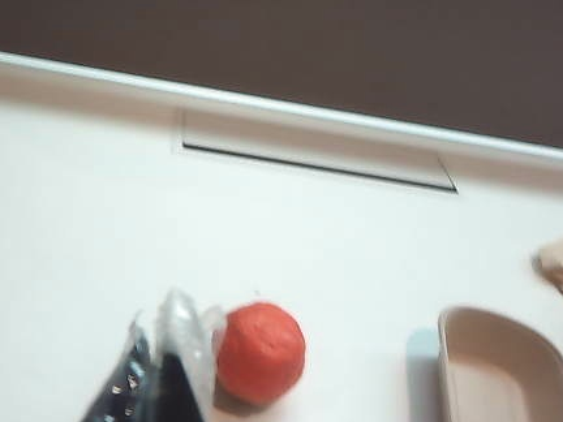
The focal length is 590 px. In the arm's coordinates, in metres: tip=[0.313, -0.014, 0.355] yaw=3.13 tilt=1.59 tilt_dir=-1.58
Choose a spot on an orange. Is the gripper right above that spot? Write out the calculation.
Orange: at (259, 353)
Spot straight below the gripper: below the picture
Gap right in the picture ≈ 0.090 m
Gap up in the picture ≈ 0.237 m
Picture right, in the arm's axes = (cos(yaw), sin(yaw)) = (cos(3.13), sin(3.13)) = (-1.000, 0.012)
Picture up, in the arm's axes = (-sin(yaw), cos(yaw)) = (-0.012, -1.000)
Move = gap right × picture right + gap up × picture up = 0.090 × (-1.000, 0.012) + 0.237 × (-0.012, -1.000) = (-0.093, -0.236) m
Goal = tip + move = (0.313, -0.014) + (-0.093, -0.236) = (0.220, -0.250) m
Length of the move = √((-0.093)² + (-0.236)²) = 0.254 m
Lined up (within 0.02 m)? 0.254 ≥ 0.02, so no
